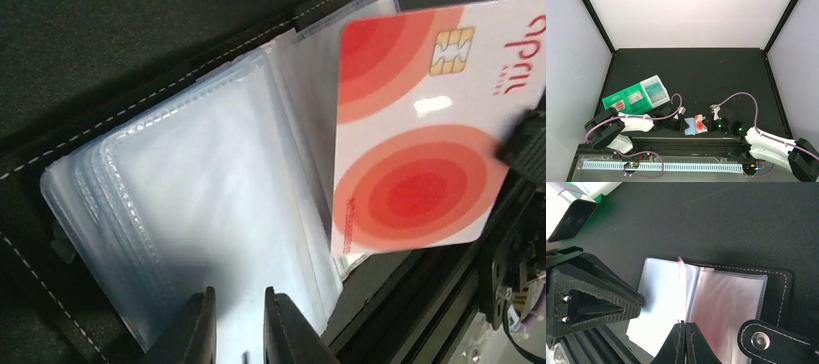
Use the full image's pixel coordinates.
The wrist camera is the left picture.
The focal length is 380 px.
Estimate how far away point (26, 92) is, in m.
0.076
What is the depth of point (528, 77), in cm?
9.6
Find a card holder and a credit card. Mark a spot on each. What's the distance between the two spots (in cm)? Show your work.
Card holder: pixel (209, 198), depth ≈ 9.5 cm
Credit card: pixel (415, 129), depth ≈ 10.5 cm
Gap in the image plane ≈ 6.0 cm
Depth gap = 10.5 - 9.5 = 1.0 cm
Distance = √(gap in the image plane² + depth gap²) = √(6.0² + 1.0²) = 6.1 cm
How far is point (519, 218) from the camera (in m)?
0.292
